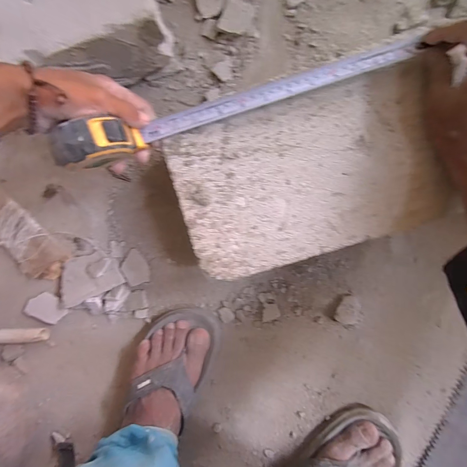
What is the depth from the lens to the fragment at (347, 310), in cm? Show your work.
Edges: (347, 294), (347, 325)
Physical size parallel to the image plane ≈ 4.5 cm
Apparent size = 325 - 294 = 31 px
Focal length ≈ 300 px
Depth = focal length · physical size / apparent size = 300 · 4.5 / 31 = 43.5 cm
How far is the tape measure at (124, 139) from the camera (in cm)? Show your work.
Edges: (50, 144), (415, 54)
Physical size parallel to the image plane ≈ 40.4 cm
Apparent size = √((415 - 50)² + (144 - 54)²) = 376 px
Depth = focal length · physical size / apparent size = 300 · 40.4 / 376 = 32.2 cm
